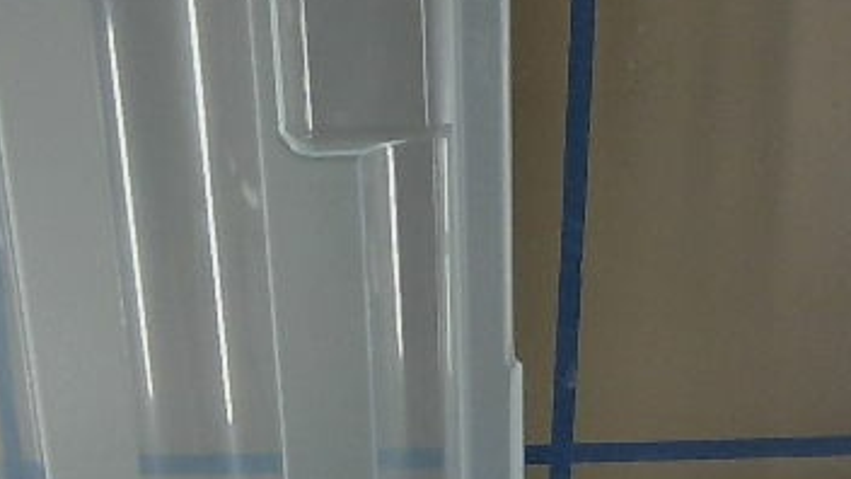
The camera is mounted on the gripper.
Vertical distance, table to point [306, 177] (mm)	0
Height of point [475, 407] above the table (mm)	136
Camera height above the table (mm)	444
